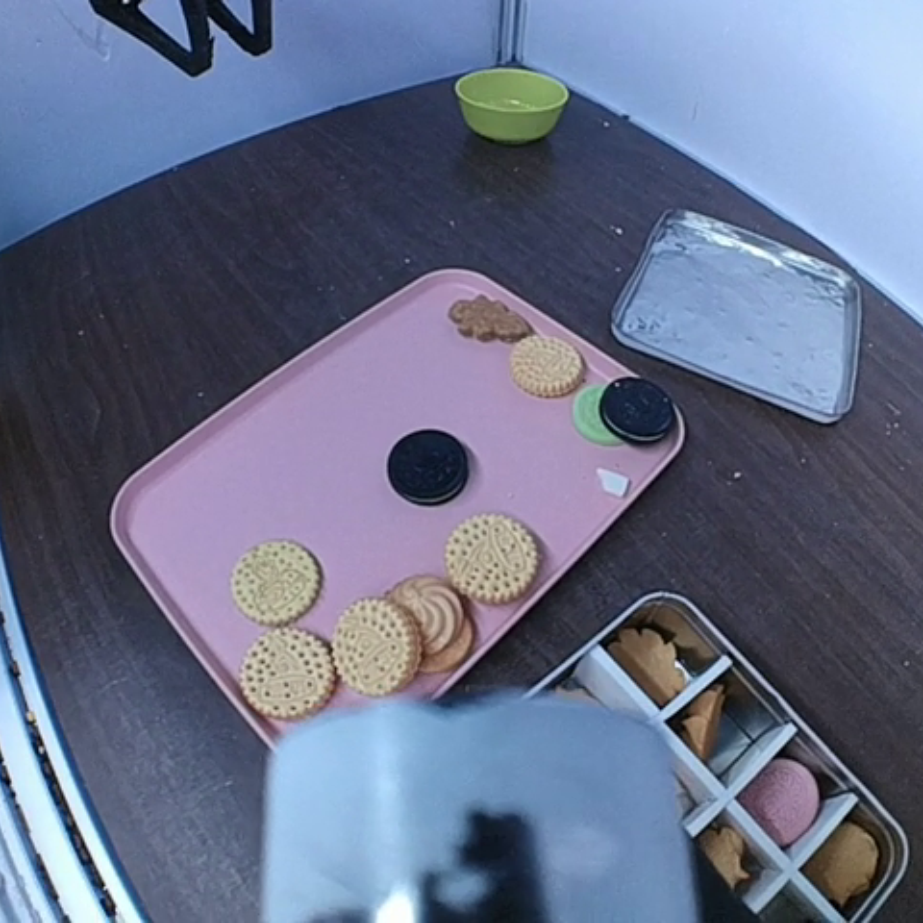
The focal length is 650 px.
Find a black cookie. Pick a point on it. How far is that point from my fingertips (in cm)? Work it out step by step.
Where the fingertips would meet: at (510, 805), depth ≈ 9.2 cm
Black cookie: at (427, 462), depth ≈ 36.7 cm
Ahead = object depth - fingertip depth = 36.7 - 9.2 = 27.5 cm
Right of the fingertips ≈ -4.3 cm
Down from the fingertips ≈ -5.1 cm
Straight-line distance = sqrt(ahead^2 + right^2 + down^2) = sqrt(27.5^2 + (-4.3)^2 + (-5.1)^2) = 28.3 cm
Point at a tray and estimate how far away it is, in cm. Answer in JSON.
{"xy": [287, 462], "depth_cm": 37.4}
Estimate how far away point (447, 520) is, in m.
0.359
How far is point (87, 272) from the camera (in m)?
0.477
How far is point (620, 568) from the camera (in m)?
0.351
